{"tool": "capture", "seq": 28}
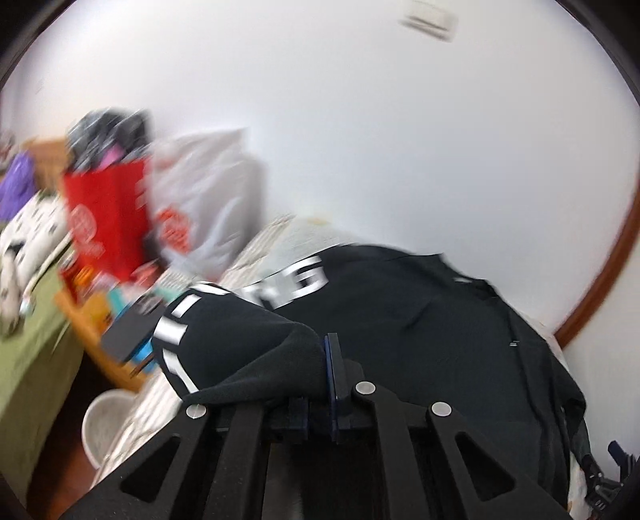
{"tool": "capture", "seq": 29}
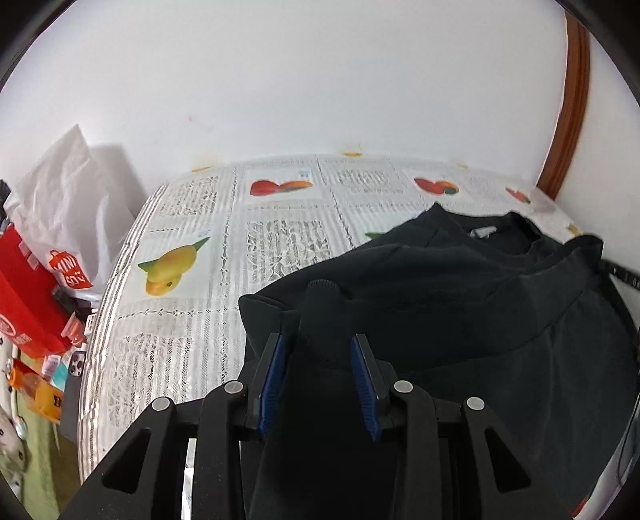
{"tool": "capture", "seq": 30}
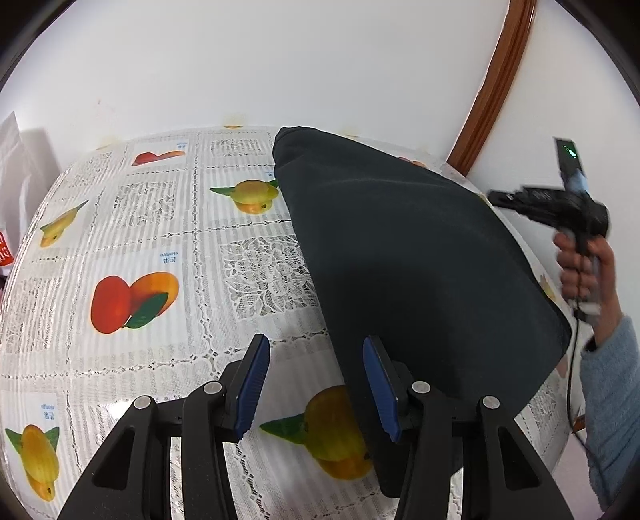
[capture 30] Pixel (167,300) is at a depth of 160 mm.
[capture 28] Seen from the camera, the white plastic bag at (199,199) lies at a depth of 430 mm.
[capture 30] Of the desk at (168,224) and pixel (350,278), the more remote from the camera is the desk at (168,224).
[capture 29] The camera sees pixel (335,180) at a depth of 324 mm.
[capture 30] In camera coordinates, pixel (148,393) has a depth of 116 mm.
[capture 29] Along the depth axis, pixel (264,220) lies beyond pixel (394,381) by 184 mm.
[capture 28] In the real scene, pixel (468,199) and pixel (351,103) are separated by 313 mm, point to point.
